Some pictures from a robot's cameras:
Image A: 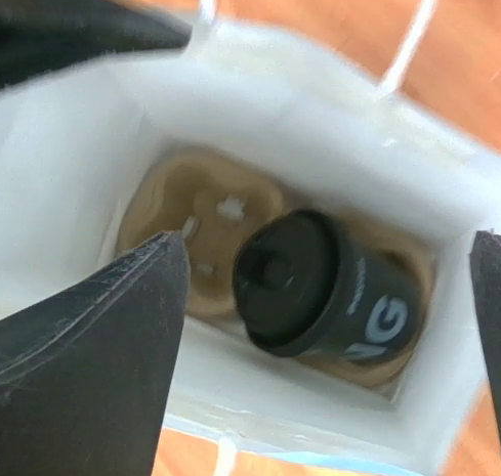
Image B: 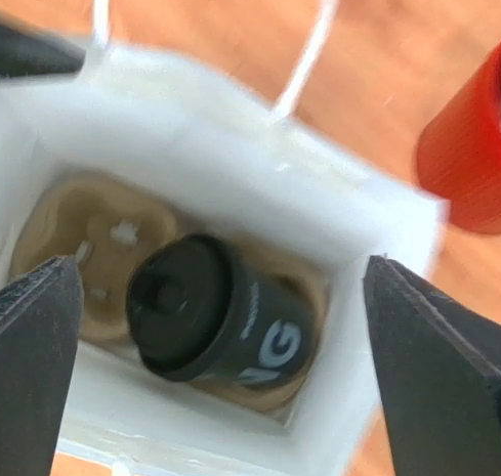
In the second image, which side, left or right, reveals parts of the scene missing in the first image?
right
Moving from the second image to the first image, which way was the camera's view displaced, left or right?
left
